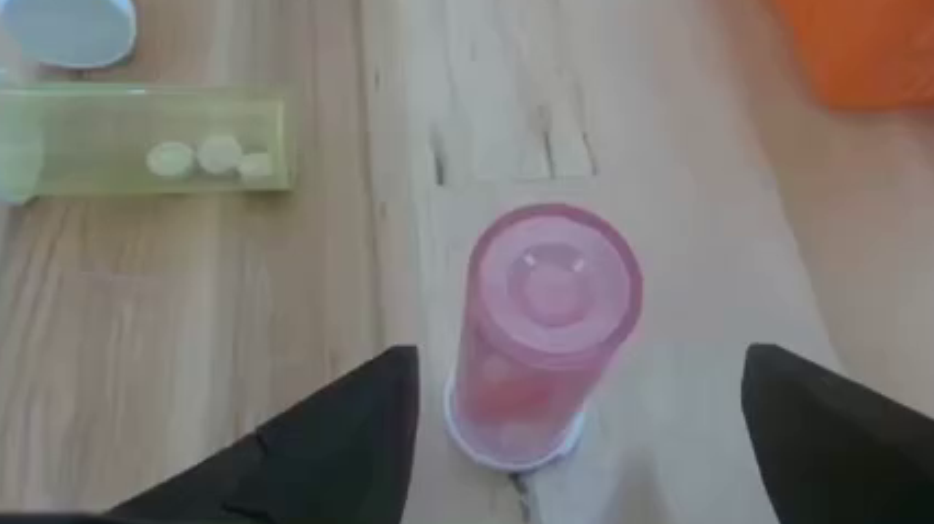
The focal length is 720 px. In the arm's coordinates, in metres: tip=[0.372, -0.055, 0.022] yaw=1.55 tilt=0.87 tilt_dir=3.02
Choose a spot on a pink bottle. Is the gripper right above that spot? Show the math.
Pink bottle: pixel (542, 334)
Going straight down, the gripper lands at: (584, 369)
Offset right in the image ≈ -0.009 m
Offset up in the image ≈ -0.002 m
Image right, in the arm's axes = (cos(yaw), sin(yaw)) = (cos(1.55), sin(1.55)) = (0.021, 1.000)
Image up, in the arm's axes = (-sin(yaw), cos(yaw)) = (-1.000, 0.021)
Move = offset right · image right + offset up · image up = -0.009 · (0.021, 1.000) + (-0.002) · (-1.000, 0.021) = (0.002, -0.009) m
New position = tip + move = (0.372, -0.055) + (0.002, -0.009) = (0.374, -0.064) m
Length of the move = √(0.002² + (-0.009)²) = 0.009 m
Lined up (within 0.02 m)? 0.009 < 0.02, so yes
